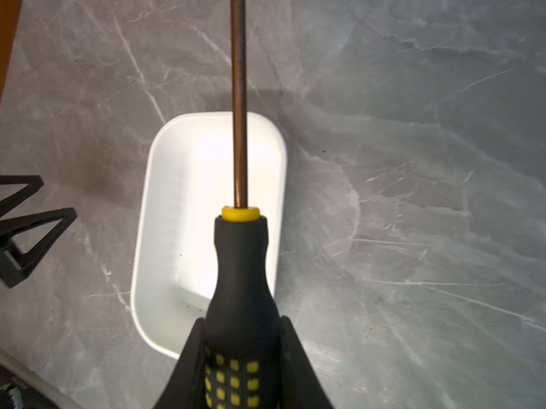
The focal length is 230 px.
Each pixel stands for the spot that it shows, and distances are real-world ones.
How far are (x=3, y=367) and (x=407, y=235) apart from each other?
2.264 feet

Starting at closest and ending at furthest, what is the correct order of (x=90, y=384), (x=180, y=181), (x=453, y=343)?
1. (x=453, y=343)
2. (x=180, y=181)
3. (x=90, y=384)

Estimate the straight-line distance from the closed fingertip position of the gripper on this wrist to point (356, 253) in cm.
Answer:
19.7

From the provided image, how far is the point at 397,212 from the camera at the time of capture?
258 mm

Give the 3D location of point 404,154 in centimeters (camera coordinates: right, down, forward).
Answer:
(13.8, -5.0, 26.0)

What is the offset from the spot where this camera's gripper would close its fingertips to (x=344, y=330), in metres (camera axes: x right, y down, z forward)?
(0.087, 0.080, 0.167)

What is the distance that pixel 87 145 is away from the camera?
373 millimetres

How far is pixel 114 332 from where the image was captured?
0.331 meters

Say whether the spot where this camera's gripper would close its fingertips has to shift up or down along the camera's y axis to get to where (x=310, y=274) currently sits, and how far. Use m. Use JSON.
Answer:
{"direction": "down", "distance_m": 0.027}

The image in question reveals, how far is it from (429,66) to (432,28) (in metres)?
0.040

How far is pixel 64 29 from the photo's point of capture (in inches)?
16.24

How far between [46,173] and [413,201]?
23.47 inches

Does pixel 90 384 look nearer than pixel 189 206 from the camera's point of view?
No

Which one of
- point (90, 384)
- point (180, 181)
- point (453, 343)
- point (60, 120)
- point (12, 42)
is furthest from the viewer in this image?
point (12, 42)

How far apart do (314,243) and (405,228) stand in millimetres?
93

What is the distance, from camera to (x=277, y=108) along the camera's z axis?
0.296m

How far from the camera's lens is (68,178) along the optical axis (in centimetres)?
37.9

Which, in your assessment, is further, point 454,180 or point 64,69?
point 64,69

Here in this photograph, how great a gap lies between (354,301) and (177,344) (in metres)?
0.202

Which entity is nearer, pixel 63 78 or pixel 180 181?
pixel 180 181

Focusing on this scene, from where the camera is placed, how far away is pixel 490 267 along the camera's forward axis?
238 mm

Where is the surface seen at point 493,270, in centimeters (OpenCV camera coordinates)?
(20.3, 5.7, 23.7)

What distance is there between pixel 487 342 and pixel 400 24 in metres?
0.314

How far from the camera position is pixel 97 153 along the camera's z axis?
36.6cm

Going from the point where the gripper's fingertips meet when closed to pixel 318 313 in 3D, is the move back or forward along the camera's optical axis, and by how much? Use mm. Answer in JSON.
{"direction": "forward", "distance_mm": 174}

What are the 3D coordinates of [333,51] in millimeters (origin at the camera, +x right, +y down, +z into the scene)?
(72, -175, 285)

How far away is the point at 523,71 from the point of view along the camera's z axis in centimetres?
24.2
